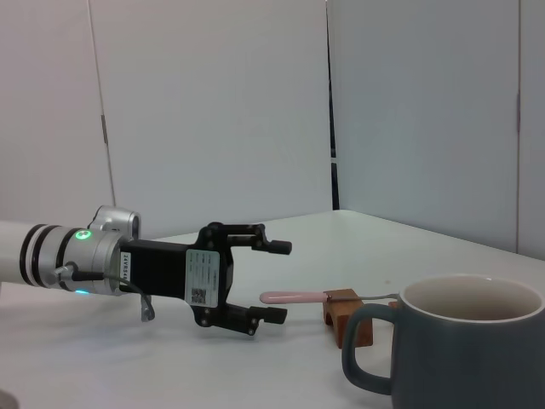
Would pixel (265,125) be farther from the viewpoint than pixel (492,184)? Write 1 for yes and 0 for no.
1
Say the depth of pixel (33,302). Reply in plain English.
Approximately 593mm.
Is pixel (496,286) or is pixel (322,20) the farther one from the camera? Reply in plain English.
I'd go with pixel (322,20).
How far does the camera sit from pixel (480,25)? Reply in plain English.
I'd estimate 669mm.
Is pixel (473,71) less than 410mm from the camera? Write 1 for yes and 0 for no.
0
